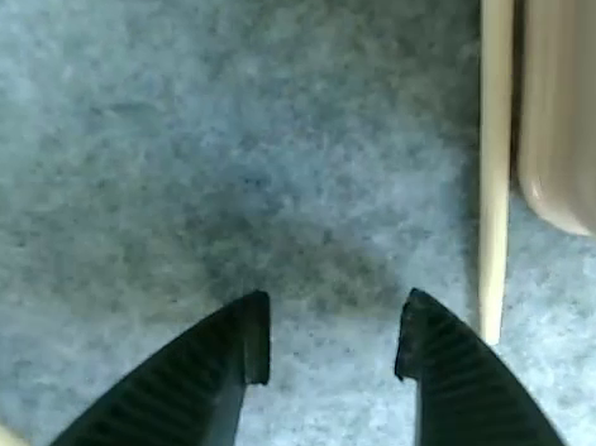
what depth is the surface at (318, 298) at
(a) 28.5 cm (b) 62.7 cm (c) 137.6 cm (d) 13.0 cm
d
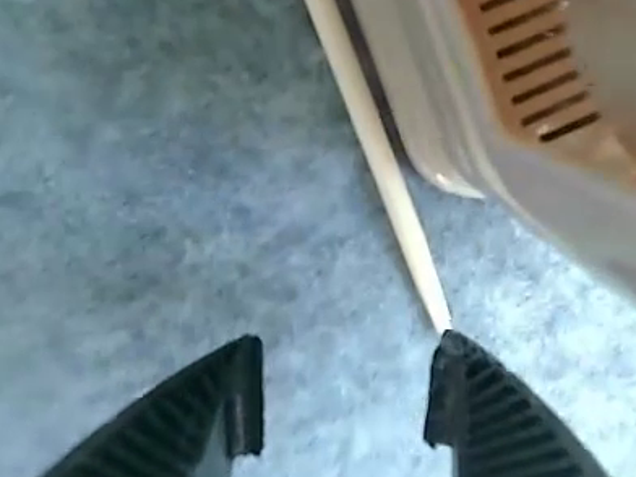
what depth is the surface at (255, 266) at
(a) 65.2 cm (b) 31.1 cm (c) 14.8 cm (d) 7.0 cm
c
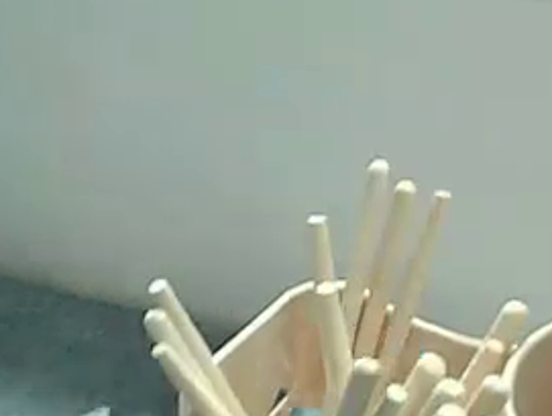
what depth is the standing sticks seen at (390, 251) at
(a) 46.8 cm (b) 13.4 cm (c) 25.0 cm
c
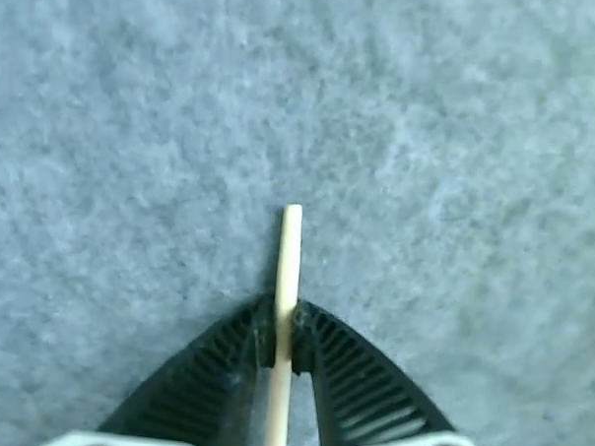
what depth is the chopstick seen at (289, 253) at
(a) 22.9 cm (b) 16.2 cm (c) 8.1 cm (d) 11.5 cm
d
